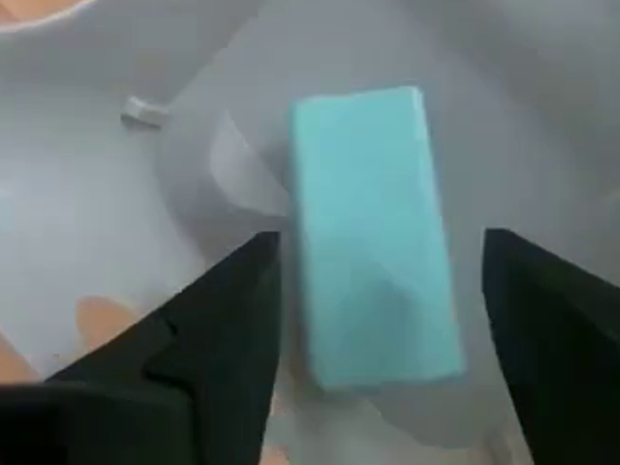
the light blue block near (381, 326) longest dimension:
0.062 meters
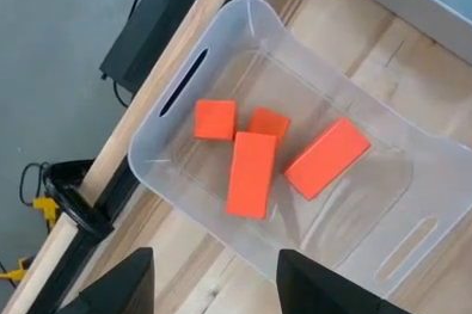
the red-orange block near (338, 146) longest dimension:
0.060 meters
